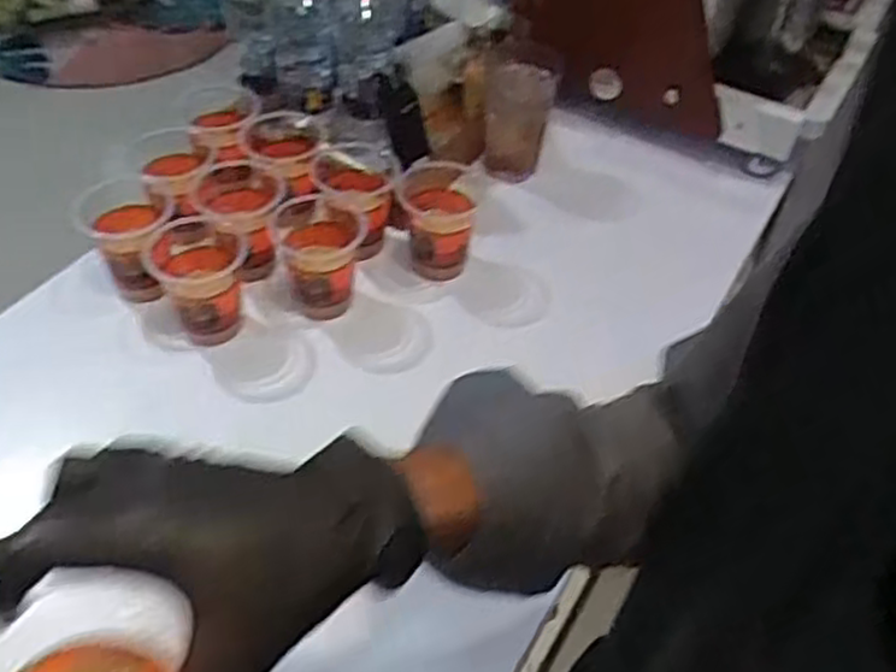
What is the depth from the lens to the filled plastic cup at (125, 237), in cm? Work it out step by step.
Edges: (133, 176), (133, 303)
Real span parallel to the image plane ≈ 12.2 cm
Span in the image = 303 − 176 = 127 px
Focal length ≈ 850 px
Distance from the camera = focal length × real span ÷ span in the image = 850 × 12.2 ÷ 127 = 81.7 cm
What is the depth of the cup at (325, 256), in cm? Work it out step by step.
Edges: (319, 193), (319, 320)
Real span parallel to the image plane ≈ 12.4 cm
Span in the image = 320 − 193 = 127 px
Distance from the camera = focal length × real span ÷ span in the image = 850 × 12.4 ÷ 127 = 83.0 cm
